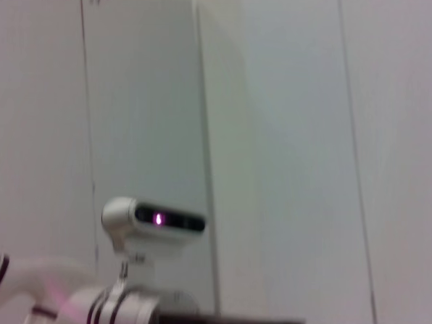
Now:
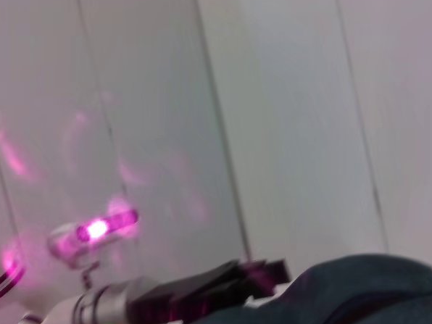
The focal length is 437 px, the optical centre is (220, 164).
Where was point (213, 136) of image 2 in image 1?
[203, 201]
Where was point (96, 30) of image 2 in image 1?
[98, 78]
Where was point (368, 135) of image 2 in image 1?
[376, 223]
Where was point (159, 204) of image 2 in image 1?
hidden
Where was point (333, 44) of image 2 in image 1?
[344, 119]
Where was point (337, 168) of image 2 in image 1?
[336, 255]
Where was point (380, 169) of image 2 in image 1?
[387, 264]
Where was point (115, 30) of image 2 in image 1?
[118, 81]
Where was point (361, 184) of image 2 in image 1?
[363, 278]
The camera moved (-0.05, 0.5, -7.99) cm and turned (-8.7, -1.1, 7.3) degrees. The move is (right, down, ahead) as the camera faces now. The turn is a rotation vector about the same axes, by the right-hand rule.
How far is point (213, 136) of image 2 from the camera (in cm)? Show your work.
Match in image 1: (203, 201)
Lens distortion: small
With the camera's turn undone = (203, 201) rotated by (8.7, 1.1, -7.3) degrees = (212, 136)
Shift in x = 212 - 213 = -1 px, too small to triangulate
Depth by eye ≈ 140.0 cm
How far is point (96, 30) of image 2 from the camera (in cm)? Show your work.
Match in image 1: (98, 78)
Lens distortion: small
With the camera's turn undone = (98, 78) rotated by (8.7, 1.1, -7.3) degrees = (88, 24)
Shift in x = 88 - 96 = -8 px, too small to triangulate
Depth by eye ≈ 133.6 cm
